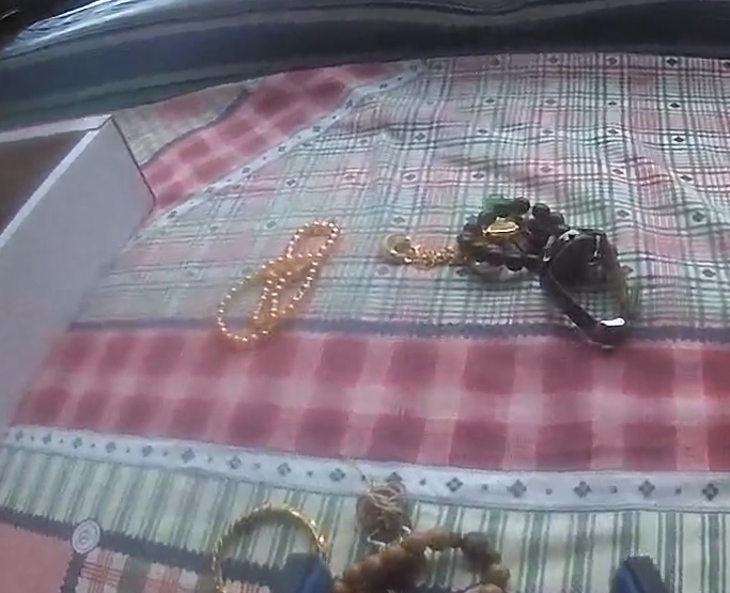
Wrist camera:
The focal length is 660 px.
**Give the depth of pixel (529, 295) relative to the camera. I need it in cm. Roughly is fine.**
39

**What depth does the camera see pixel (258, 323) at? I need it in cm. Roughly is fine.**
43

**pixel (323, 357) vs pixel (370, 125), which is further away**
pixel (370, 125)

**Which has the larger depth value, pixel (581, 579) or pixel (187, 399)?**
pixel (187, 399)

